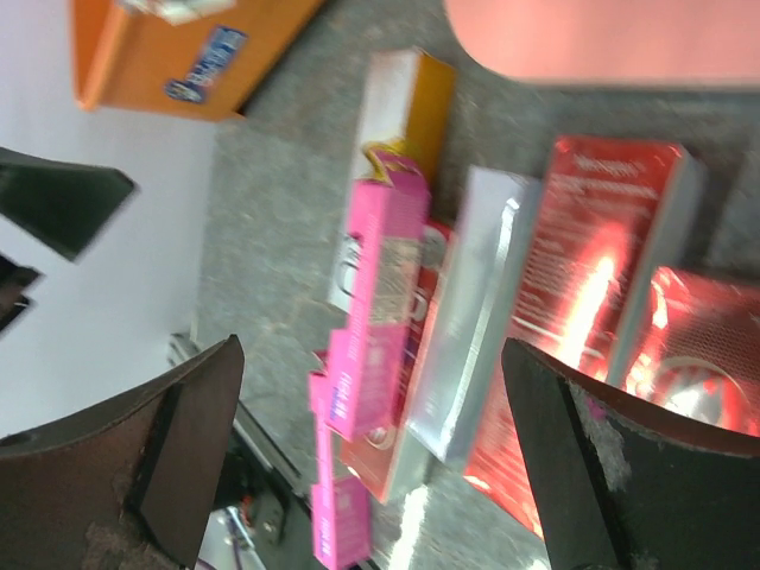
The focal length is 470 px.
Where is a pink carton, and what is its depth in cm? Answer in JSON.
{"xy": [388, 202], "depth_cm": 26.5}
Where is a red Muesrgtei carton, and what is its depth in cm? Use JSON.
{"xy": [621, 198], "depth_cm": 20.2}
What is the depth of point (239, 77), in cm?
47.9
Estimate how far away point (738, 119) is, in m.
0.202
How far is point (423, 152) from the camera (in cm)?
31.8
